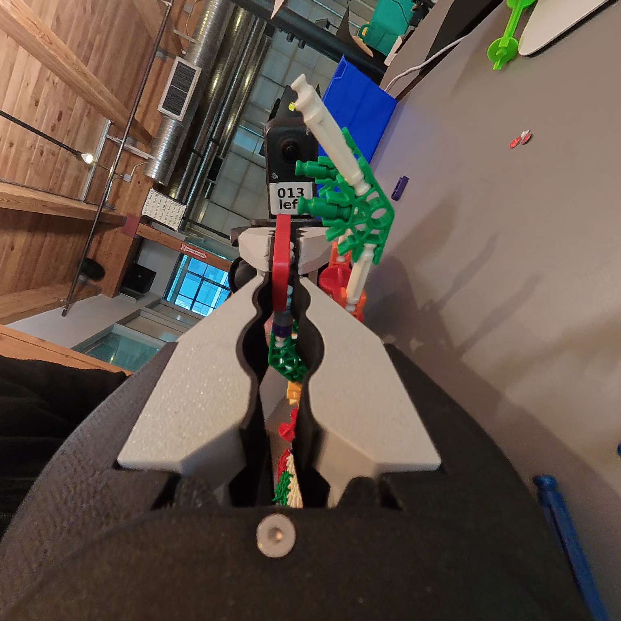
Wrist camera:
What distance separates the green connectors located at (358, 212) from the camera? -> 0.125 m
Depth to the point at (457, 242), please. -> 0.217 m
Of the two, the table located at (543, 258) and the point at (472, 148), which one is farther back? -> the point at (472, 148)
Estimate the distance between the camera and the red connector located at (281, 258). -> 0.133 m
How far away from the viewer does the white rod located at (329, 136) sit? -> 0.112 m
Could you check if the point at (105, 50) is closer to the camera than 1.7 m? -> no
